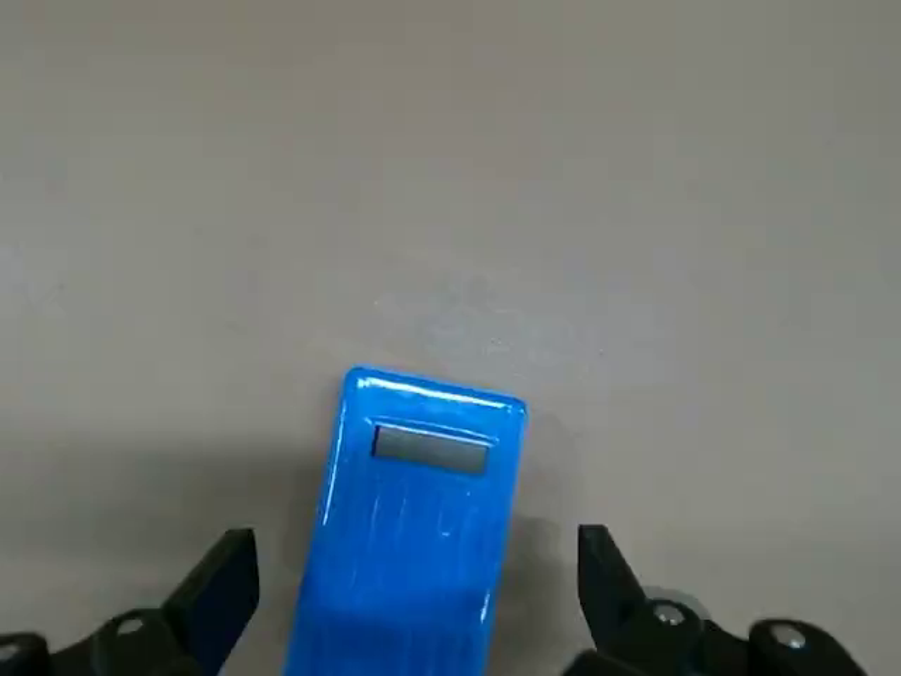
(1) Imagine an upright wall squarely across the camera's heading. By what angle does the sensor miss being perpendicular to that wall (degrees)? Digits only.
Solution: 9
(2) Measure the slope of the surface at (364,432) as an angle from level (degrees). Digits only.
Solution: 2
